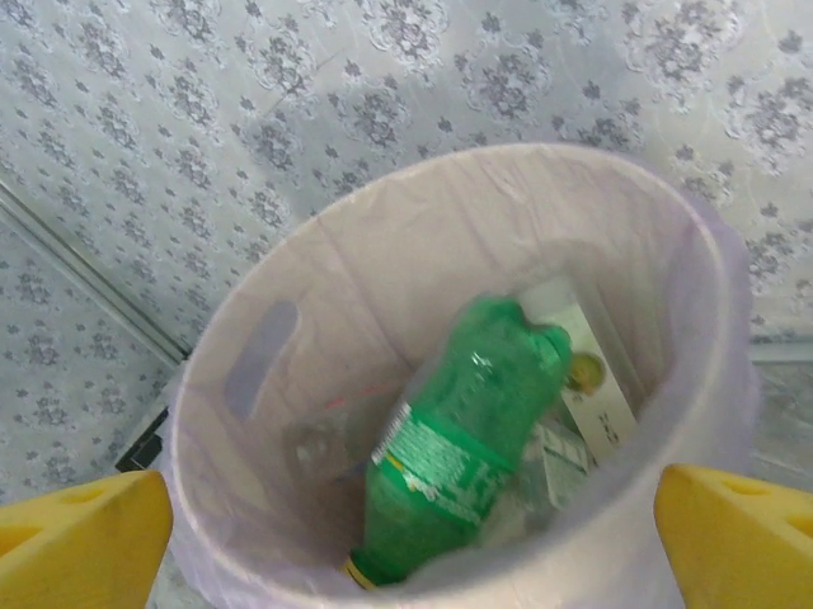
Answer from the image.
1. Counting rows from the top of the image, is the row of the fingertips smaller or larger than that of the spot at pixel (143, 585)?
smaller
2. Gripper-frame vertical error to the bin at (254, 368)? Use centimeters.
9.5 cm down
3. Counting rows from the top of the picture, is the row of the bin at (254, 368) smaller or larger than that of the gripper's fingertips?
smaller
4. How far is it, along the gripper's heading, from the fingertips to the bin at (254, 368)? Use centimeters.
19.2 cm
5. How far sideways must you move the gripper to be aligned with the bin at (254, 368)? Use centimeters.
9.5 cm to the left
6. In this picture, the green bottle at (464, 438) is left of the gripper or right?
right
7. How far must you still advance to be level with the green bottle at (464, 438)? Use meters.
0.101 m
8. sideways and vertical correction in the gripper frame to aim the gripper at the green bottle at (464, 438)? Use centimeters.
2.4 cm to the right / 7.3 cm down
